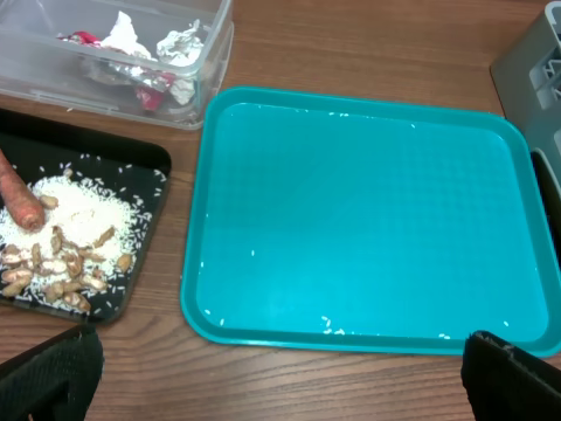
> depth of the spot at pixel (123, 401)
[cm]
34.0 cm
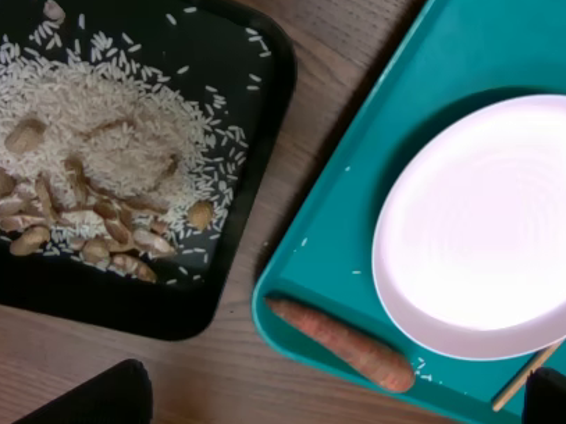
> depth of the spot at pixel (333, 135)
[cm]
26.5 cm
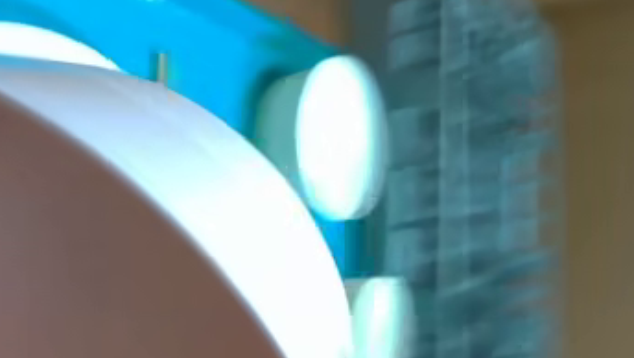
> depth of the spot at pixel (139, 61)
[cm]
32.6 cm
